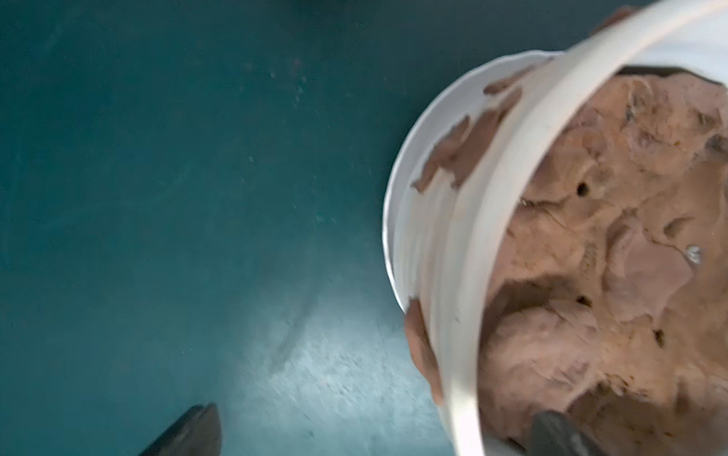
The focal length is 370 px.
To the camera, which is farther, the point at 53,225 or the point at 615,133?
the point at 53,225

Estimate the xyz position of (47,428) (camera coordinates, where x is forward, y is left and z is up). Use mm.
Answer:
(281, 230, -137)

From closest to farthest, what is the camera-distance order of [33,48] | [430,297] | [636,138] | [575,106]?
1. [575,106]
2. [430,297]
3. [636,138]
4. [33,48]

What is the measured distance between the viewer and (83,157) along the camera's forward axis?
0.256m

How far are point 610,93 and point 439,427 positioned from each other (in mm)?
247

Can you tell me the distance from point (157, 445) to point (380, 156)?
0.209 metres

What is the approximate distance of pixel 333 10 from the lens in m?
0.248

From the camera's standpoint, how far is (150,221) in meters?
0.262

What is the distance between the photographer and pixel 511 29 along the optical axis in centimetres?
25.2

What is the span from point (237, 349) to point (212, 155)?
0.430ft

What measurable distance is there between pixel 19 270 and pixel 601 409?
36.1 cm

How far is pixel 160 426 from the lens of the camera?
28.3cm

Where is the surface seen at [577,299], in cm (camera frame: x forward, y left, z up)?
(15.6, -9.2, -2.9)

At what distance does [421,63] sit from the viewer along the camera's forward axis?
25.4 centimetres

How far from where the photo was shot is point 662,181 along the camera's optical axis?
15.3 cm

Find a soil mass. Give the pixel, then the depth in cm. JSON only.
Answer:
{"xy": [654, 272], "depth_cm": 15.4}

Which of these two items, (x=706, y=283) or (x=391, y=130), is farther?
(x=391, y=130)

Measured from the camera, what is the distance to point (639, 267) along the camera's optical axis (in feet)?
0.505
